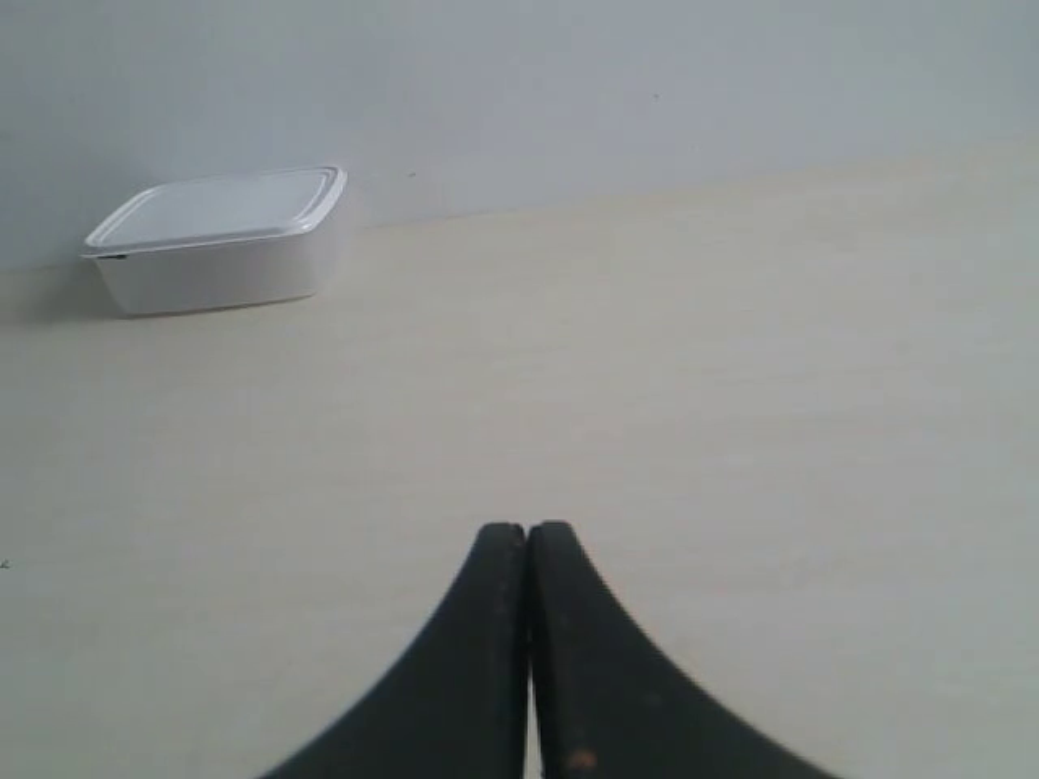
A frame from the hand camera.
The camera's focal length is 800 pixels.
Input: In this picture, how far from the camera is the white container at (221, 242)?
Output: about 58.8 cm
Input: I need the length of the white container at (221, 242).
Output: about 19.0 cm
